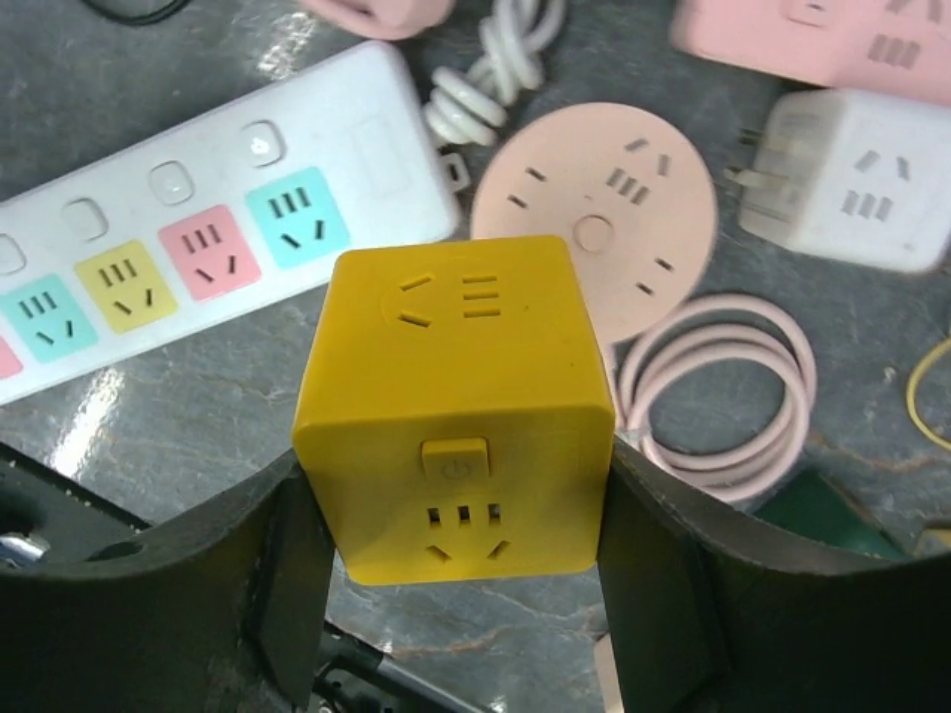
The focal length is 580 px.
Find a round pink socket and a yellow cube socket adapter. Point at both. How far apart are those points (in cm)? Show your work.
Round pink socket: pixel (596, 223), depth ~ 23.7 cm
Yellow cube socket adapter: pixel (453, 401), depth ~ 10.4 cm
Gap across the image ~ 8.2 cm
Depth gap = 23.7 - 10.4 = 13.3 cm
Straight-line distance = sqrt(gap across the image**2 + depth gap**2) = sqrt(8.2**2 + 13.3**2) = 15.6 cm
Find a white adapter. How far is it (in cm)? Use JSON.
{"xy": [861, 171], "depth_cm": 20.2}
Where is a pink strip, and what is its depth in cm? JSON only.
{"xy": [803, 36], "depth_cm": 20.2}
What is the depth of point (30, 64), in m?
0.243
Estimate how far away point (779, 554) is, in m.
0.069
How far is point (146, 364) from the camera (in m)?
0.297
